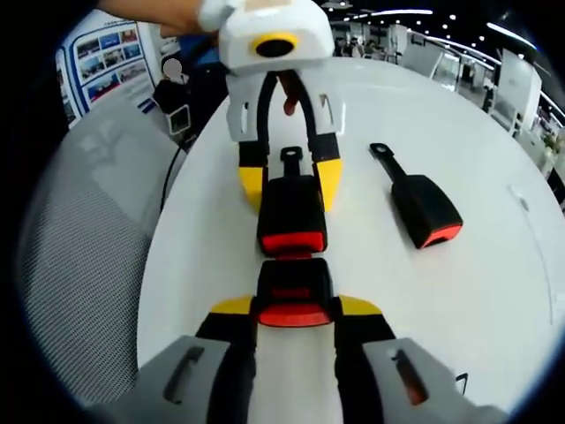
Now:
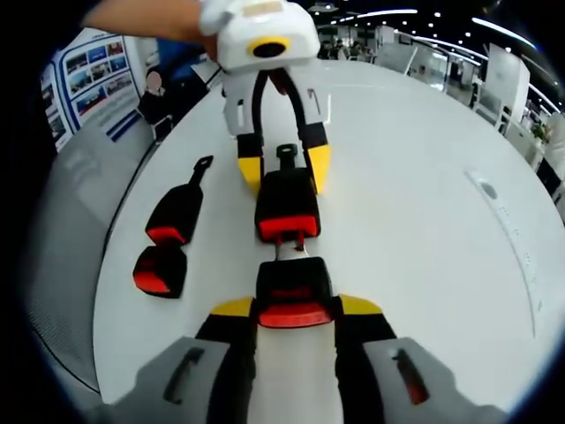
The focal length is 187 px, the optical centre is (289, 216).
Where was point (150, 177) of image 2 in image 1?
[205, 163]
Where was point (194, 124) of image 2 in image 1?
hidden
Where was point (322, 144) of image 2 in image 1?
moved
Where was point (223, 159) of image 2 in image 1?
hidden
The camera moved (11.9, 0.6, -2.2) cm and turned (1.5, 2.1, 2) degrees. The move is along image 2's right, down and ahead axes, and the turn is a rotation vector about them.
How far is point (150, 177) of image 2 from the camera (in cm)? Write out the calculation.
Match in image 1: (205, 163)
Lens distortion: too large to triangulate
Depth ≈ 26.8 cm
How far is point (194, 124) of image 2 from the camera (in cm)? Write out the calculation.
Match in image 1: hidden, so can't triangulate
Depth ≈ 39.1 cm
